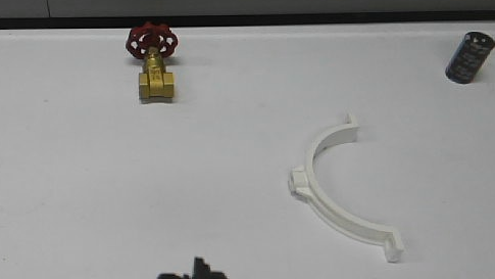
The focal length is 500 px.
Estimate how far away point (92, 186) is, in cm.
42.5
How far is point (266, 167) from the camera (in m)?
0.45
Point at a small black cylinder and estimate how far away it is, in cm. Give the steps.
Position in the image: (476, 47)
Endpoints: (458, 49), (481, 65)
Size in the image = sqrt((481 - 458)^2 + (65 - 49)^2) = 28 px
Actual size: about 2.8 cm
Distance from the camera = focal length * actual size / size in the image = 500 * 2.8 / 28 = 50.0 cm
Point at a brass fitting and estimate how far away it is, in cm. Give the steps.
Position in the image: (155, 81)
Endpoints: (141, 73), (171, 73)
Size in the image = 171 - 141 = 30 px
Actual size: about 3.0 cm
Distance from the camera = focal length * actual size / size in the image = 500 * 3.0 / 30 = 50.0 cm
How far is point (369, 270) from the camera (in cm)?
39.0
